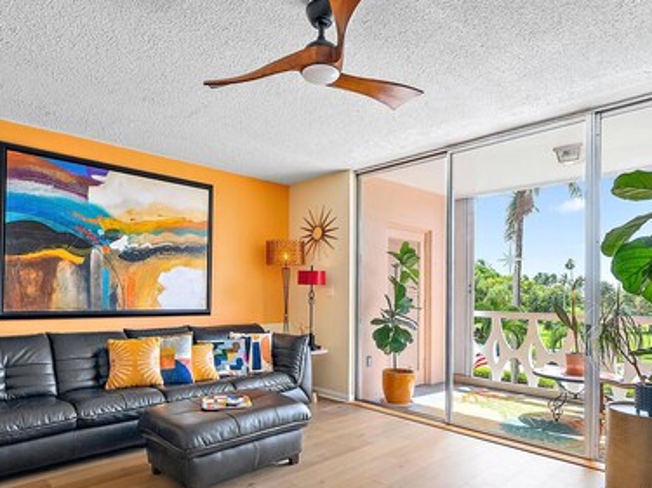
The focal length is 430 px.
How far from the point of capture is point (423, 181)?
18.4ft

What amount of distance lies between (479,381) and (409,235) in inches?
81.7

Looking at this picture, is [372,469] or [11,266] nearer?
[372,469]

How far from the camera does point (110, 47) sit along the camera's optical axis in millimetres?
2524

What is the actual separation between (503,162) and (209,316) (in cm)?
355

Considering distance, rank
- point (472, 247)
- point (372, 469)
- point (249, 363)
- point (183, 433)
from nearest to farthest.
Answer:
point (183, 433), point (372, 469), point (249, 363), point (472, 247)

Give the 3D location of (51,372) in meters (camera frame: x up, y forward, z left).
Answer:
(-1.01, 3.18, 2.14)

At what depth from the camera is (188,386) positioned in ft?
11.2

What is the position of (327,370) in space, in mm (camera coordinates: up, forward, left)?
(-1524, 5006, -12)

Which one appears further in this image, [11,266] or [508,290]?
[508,290]

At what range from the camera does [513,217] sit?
5519 mm

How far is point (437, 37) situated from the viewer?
249 cm

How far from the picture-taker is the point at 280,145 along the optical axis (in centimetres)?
415

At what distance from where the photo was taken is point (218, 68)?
9.13 ft

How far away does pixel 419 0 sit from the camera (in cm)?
220

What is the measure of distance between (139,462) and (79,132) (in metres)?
2.80

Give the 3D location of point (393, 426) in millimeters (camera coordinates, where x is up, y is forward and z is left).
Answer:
(-1691, 3849, -617)

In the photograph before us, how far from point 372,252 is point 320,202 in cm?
88

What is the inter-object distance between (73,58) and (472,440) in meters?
3.94

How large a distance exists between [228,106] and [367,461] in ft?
9.12

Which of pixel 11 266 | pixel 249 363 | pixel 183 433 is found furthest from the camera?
pixel 249 363

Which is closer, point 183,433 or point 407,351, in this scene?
point 183,433

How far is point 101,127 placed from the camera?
3692 mm
